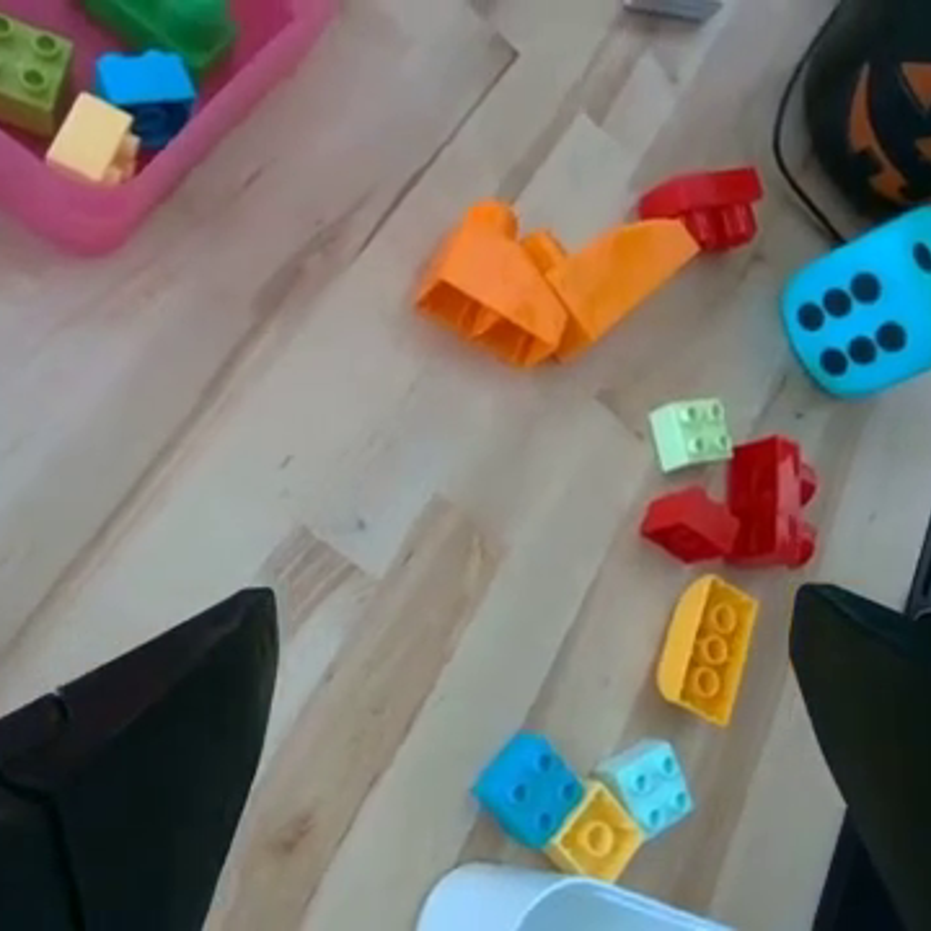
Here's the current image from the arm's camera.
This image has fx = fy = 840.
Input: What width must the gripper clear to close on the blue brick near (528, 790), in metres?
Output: It measures about 0.04 metres.
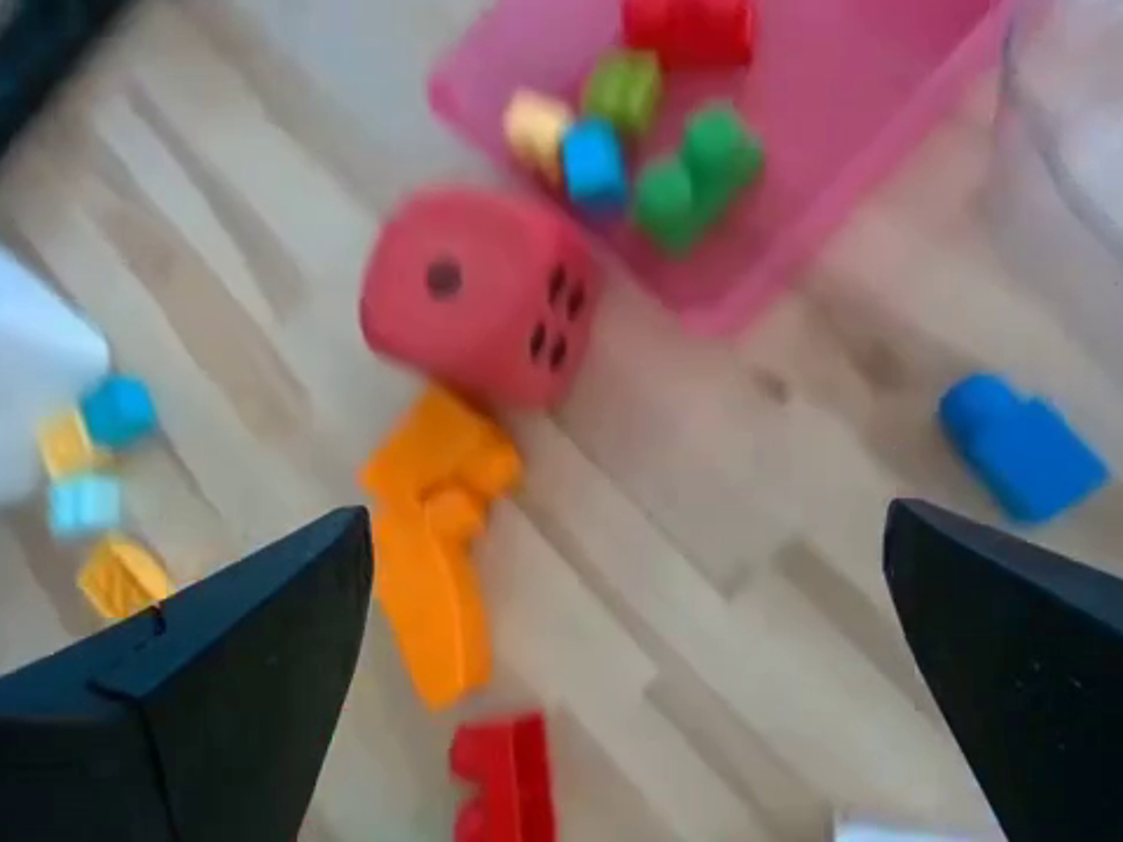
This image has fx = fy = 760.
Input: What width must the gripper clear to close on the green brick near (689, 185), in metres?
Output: It measures about 0.03 metres.
